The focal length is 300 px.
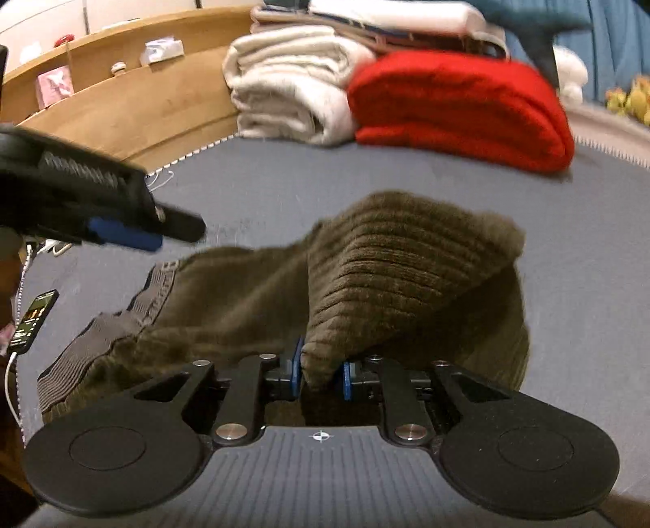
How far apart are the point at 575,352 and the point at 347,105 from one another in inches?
30.69

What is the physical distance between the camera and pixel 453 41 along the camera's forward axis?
54.3 cm

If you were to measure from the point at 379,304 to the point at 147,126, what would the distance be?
1111mm

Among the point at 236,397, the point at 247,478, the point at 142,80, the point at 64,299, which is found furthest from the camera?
the point at 142,80

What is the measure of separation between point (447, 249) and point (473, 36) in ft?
2.523

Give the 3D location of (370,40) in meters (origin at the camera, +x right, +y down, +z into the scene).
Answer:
(0.139, -0.656, 0.670)

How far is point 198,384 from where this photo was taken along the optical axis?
0.241ft

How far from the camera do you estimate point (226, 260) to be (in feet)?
1.052

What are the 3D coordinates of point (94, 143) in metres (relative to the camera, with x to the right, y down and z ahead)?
(-0.755, -0.423, 0.728)

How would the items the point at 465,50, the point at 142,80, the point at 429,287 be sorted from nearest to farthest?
1. the point at 429,287
2. the point at 465,50
3. the point at 142,80

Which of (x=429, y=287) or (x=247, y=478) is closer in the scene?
(x=247, y=478)

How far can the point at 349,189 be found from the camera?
1.823 ft

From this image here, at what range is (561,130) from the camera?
1.397 feet

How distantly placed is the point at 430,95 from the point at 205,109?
0.848 m

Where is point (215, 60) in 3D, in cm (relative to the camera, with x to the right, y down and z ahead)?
(-41.8, -82.6, 92.5)

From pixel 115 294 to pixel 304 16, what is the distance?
3.027 ft

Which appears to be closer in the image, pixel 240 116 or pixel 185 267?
pixel 185 267

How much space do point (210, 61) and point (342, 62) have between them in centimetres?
58.0

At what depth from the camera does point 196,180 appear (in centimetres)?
77.5

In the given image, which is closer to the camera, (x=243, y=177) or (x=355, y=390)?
(x=355, y=390)

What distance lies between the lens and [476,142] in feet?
1.918

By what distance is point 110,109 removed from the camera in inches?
28.42

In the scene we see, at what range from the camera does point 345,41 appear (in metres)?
0.673
